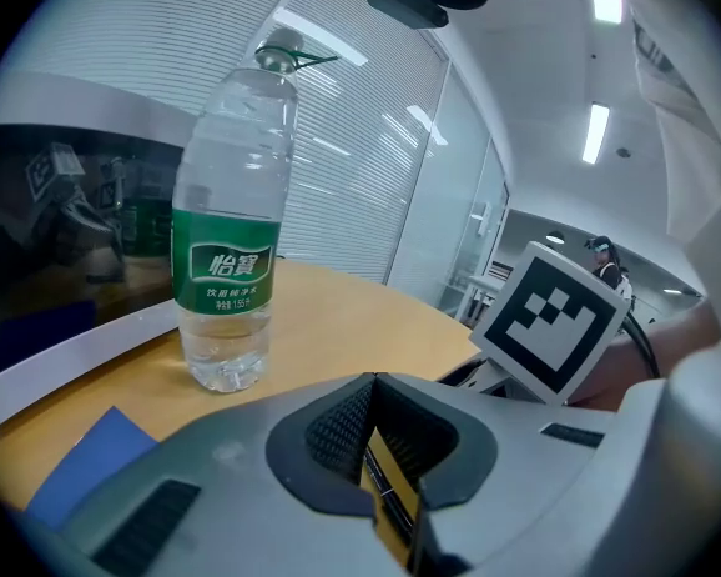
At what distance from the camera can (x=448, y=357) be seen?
306mm

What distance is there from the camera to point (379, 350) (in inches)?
11.39

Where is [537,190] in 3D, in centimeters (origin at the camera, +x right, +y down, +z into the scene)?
(308.7, -170.8, 227.1)

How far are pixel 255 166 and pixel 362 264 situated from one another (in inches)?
39.67

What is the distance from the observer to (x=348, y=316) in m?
0.373

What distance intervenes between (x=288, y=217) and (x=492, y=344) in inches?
31.60

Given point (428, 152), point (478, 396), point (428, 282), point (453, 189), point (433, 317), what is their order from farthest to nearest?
point (428, 282) → point (453, 189) → point (428, 152) → point (433, 317) → point (478, 396)

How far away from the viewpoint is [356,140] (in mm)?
752

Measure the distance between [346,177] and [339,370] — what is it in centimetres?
85.8

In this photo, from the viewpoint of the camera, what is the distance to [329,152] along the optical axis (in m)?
0.710

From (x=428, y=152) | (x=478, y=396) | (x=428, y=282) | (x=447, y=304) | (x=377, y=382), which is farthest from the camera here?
(x=447, y=304)

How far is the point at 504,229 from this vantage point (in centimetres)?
304.9

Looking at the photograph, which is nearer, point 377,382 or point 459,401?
point 459,401

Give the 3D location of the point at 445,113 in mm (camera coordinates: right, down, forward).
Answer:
(630, -1325, 1008)

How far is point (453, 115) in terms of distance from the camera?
41.75 inches

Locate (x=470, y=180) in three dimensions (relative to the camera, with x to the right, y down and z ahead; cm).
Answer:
(114.2, -112.4, 160.1)

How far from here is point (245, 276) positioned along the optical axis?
12.6 centimetres

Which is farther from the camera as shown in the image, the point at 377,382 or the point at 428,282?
the point at 428,282

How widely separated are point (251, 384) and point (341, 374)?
0.105 m

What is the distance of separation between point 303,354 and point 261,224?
179mm

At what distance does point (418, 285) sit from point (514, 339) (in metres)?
1.634

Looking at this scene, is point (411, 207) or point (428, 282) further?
point (428, 282)

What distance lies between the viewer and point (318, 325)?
0.317 meters
